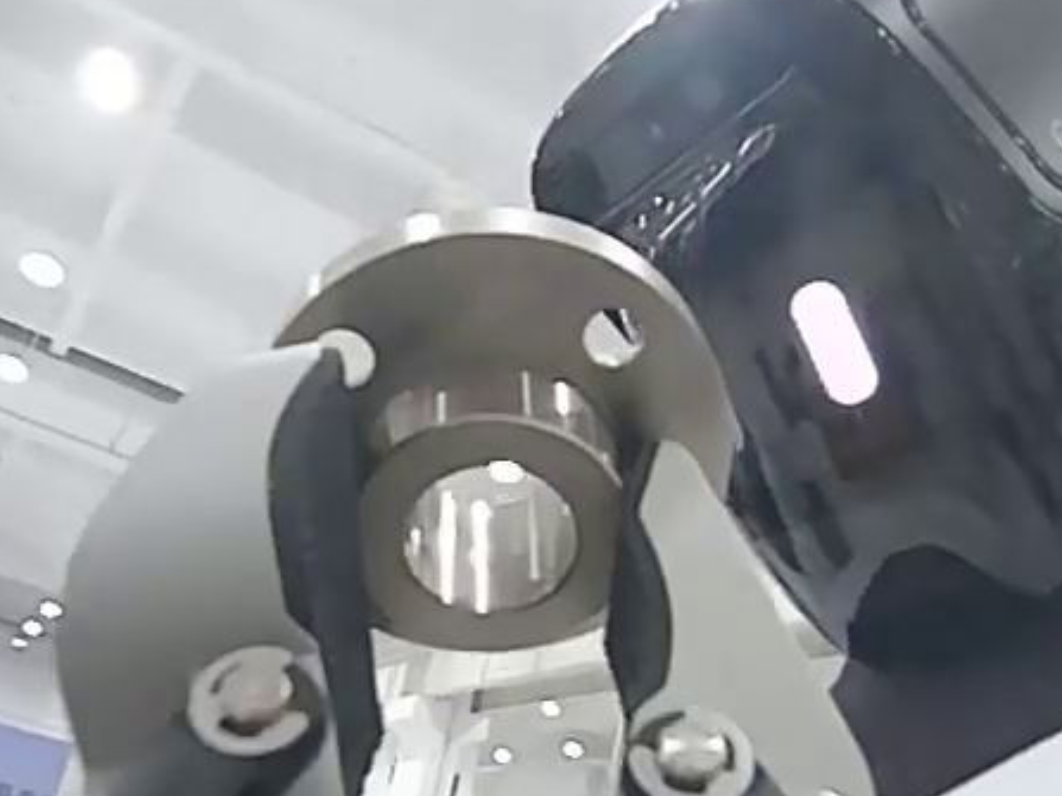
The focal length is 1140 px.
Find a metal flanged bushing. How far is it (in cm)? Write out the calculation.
Location: (523, 343)
Opposite edges: (370, 471), (710, 350)
Size in the image = √((710 − 370)² + (471 − 350)²) = 361 px
True size ≈ 4.4 cm
Distance from the camera = focal length × true size ÷ size in the image = 1140 × 4.4 ÷ 361 = 13.9 cm
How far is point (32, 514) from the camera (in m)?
8.505
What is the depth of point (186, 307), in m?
7.646
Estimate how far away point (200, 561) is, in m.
0.104
